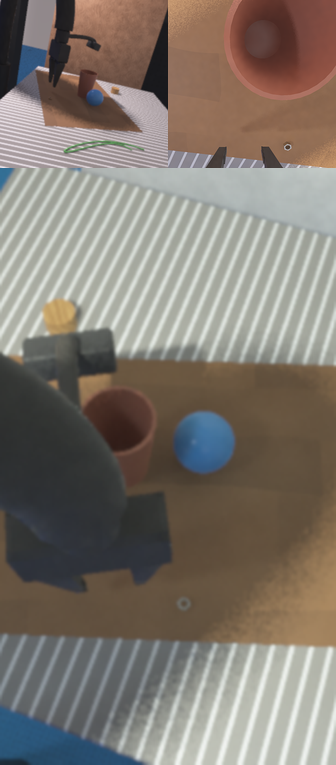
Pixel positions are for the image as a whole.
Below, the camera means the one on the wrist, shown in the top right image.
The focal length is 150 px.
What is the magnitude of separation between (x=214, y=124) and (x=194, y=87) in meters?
0.056

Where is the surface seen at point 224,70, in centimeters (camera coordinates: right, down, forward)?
(-3.2, -1.5, 17.3)

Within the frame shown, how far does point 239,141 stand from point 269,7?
16.6 centimetres

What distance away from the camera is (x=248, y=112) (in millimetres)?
191

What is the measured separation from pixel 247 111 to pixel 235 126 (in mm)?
27

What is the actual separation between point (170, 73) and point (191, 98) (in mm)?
37

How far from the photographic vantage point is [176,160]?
204mm

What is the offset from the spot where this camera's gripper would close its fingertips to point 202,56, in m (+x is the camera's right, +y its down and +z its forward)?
(-0.046, -0.106, -0.006)

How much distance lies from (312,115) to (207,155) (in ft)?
0.504

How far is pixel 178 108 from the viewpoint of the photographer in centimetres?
18.2

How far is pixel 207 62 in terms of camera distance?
168 mm

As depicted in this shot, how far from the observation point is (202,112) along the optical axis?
0.609 feet

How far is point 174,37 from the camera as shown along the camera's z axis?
0.518ft

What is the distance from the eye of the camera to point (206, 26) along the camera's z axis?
15.7 centimetres

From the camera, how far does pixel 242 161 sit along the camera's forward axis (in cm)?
21.3

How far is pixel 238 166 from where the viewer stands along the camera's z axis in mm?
214

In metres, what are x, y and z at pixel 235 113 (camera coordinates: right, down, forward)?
(-0.022, 0.038, 0.190)

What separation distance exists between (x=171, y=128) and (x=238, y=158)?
10.0 cm

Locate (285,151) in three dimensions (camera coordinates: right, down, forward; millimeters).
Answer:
(47, 96, 213)
